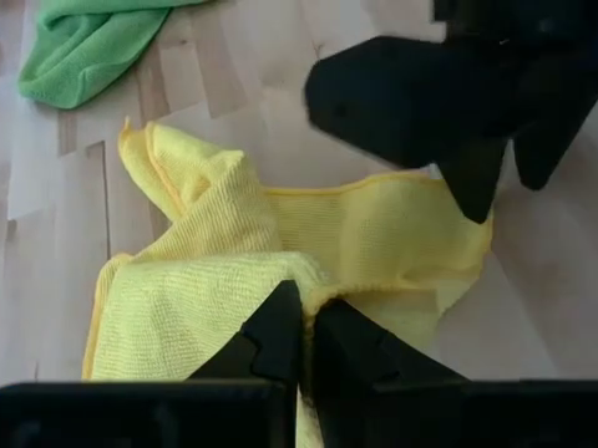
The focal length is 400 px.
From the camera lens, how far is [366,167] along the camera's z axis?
25.3 cm

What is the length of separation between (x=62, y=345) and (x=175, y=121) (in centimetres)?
17.4

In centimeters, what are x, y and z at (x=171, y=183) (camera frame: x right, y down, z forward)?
(-8.1, -2.6, 24.8)

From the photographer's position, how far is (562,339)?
19.8 cm

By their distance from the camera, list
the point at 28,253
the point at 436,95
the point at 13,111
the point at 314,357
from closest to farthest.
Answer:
the point at 314,357 → the point at 436,95 → the point at 28,253 → the point at 13,111

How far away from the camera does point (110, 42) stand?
33.0 cm

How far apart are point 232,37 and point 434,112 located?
0.812 feet

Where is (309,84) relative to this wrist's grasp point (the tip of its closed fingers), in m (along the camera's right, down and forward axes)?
(0.003, -0.073, 0.043)

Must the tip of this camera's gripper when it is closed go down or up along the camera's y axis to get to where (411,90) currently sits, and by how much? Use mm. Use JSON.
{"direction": "up", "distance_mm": 60}

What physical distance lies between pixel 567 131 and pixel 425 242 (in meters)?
0.082

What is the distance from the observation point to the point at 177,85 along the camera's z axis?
314 mm

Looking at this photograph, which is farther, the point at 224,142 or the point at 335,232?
the point at 224,142

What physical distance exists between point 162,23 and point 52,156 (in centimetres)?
15.0

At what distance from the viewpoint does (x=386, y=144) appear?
0.418 ft

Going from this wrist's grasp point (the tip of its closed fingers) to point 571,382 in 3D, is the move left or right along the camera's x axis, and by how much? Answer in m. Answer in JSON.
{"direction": "right", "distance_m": 0.024}

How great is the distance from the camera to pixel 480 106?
5.44 inches

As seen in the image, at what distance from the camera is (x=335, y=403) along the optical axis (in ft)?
0.243

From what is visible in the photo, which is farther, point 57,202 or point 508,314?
point 57,202

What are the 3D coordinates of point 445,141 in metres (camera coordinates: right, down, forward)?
(0.046, -0.026, 0.133)

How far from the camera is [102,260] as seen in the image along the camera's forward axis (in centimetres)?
26.0

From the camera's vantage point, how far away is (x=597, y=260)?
21.0 centimetres

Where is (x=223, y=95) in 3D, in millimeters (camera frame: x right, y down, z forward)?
(-57, -97, 300)

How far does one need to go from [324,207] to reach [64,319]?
0.594 ft

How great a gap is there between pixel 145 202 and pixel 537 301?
0.784 ft

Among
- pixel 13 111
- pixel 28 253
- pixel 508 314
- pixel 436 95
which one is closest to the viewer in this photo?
pixel 436 95

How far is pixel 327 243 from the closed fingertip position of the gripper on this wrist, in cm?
12.1

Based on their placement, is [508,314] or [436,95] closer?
[436,95]
